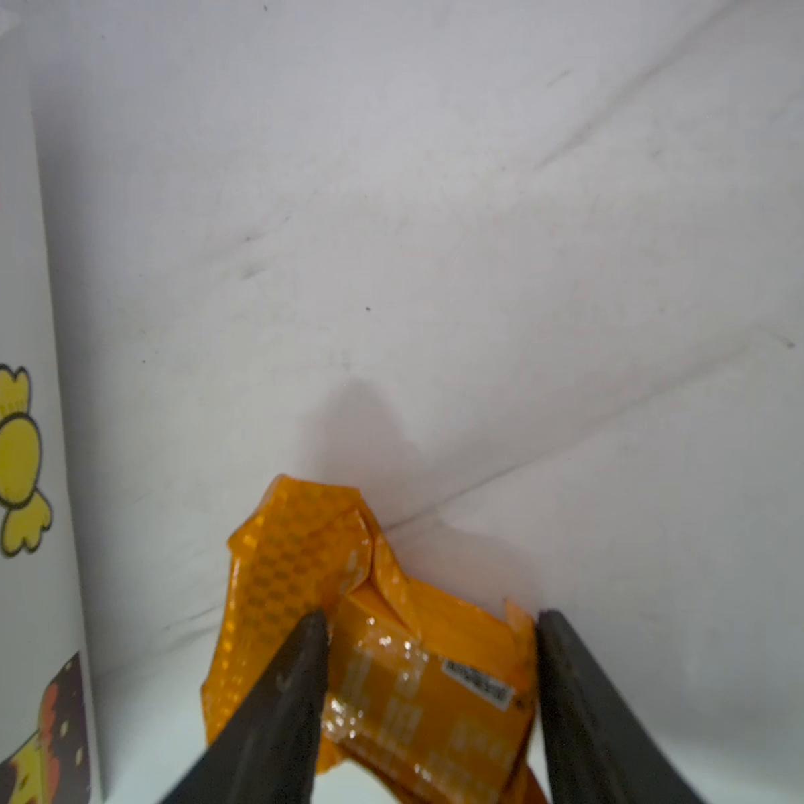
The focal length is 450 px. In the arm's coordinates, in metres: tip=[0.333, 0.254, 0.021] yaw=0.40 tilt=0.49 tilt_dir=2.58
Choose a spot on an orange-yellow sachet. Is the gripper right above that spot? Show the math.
Orange-yellow sachet: at (433, 674)
Spot straight below the gripper: (423, 637)
Gap right in the picture ≈ 0.004 m
Gap up in the picture ≈ 0.000 m
Picture right, in the arm's axes = (cos(yaw), sin(yaw)) = (cos(0.40), sin(0.40)) = (0.921, 0.389)
Picture up, in the arm's axes = (-sin(yaw), cos(yaw)) = (-0.389, 0.921)
Move = gap right * picture right + gap up * picture up = 0.004 * (0.921, 0.389) + 0.000 * (-0.389, 0.921) = (0.004, 0.002) m
Goal = tip + move = (0.333, 0.254) + (0.004, 0.002) = (0.337, 0.256) m
Distance to move = sqrt(0.004^2 + 0.002^2) = 0.004 m
Lined up (within 0.02 m)? 0.004 < 0.02, so yes
